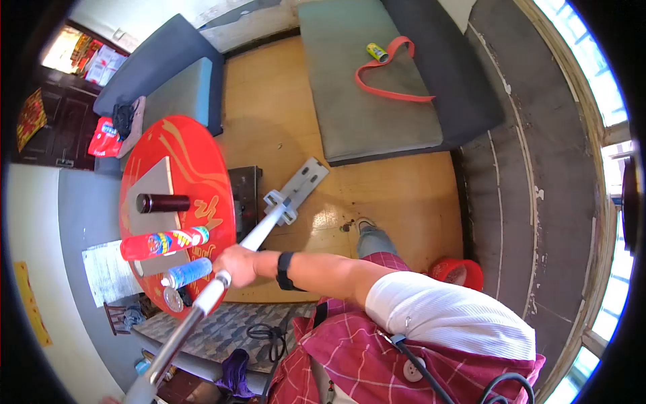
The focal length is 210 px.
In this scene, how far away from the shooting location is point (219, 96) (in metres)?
1.291

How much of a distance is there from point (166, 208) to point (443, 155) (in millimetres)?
1454

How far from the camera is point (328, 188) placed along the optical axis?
1.197 m

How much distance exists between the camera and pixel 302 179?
3.885 feet

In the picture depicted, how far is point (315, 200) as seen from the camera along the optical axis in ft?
3.992

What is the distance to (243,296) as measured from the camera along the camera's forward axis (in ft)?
4.202

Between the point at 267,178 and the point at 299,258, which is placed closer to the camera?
the point at 299,258

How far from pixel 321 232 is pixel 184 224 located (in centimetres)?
76.9

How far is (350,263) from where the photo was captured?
31.7 cm

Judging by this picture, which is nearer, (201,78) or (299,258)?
(299,258)

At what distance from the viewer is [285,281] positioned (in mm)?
369

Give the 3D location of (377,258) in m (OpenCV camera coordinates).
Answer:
(0.160, 0.164, 0.585)

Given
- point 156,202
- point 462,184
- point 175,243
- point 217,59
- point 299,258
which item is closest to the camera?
point 299,258

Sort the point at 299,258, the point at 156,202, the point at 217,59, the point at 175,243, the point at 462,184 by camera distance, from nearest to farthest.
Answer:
the point at 299,258, the point at 175,243, the point at 156,202, the point at 462,184, the point at 217,59

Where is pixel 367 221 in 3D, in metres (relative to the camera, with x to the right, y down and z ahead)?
(0.245, 0.100, 1.146)

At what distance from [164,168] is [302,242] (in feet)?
2.887

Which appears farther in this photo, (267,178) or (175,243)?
(267,178)

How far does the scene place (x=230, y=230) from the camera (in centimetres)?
63.8

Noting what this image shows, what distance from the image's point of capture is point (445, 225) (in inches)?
42.74

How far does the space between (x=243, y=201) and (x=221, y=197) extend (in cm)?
49.5

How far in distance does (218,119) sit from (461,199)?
1.713 m

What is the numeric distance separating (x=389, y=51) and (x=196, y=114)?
3.886ft

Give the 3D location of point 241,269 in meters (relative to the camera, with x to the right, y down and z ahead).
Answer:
(-0.165, 0.131, 0.375)
